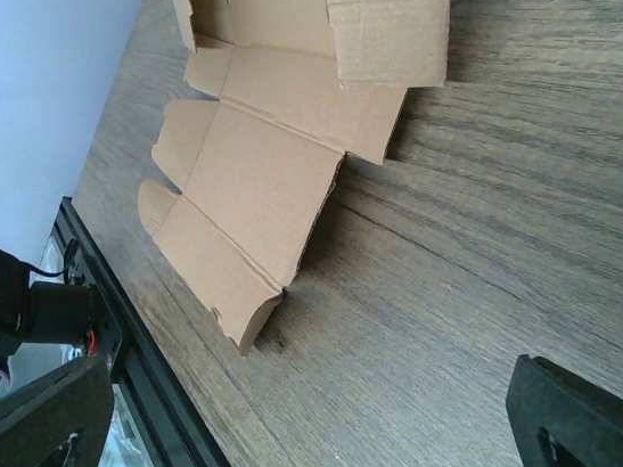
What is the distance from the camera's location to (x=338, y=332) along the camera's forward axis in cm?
23.8

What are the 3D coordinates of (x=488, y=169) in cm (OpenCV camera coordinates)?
(7.8, -2.8, 19.6)

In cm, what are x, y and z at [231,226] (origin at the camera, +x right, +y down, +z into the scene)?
(-6.0, -0.6, 33.1)

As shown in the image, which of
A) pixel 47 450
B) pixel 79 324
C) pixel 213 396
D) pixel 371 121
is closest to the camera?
pixel 47 450

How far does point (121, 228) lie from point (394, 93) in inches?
14.82

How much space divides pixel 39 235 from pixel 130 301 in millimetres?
372

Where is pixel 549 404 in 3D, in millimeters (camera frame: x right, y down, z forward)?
(43, 31, 81)

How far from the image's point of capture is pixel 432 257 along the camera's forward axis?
8.16 inches

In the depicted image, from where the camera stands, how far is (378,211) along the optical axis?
0.235 m

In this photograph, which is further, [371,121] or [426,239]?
[371,121]

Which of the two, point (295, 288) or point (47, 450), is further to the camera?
point (295, 288)

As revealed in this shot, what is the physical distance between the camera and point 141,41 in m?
0.580

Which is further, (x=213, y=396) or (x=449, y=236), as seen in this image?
(x=213, y=396)

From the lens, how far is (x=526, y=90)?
190 mm

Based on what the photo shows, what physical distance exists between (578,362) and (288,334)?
0.153 meters

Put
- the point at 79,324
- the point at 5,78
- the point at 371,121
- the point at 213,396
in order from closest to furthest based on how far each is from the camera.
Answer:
the point at 371,121, the point at 213,396, the point at 79,324, the point at 5,78

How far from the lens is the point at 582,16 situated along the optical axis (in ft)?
0.588

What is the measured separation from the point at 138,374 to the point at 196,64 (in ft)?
0.961

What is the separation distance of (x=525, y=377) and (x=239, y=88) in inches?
12.98

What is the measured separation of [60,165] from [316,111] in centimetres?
56.4

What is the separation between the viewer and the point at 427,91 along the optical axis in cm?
22.8

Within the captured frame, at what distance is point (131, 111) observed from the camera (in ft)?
1.816

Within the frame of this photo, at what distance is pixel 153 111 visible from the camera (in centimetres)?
49.8
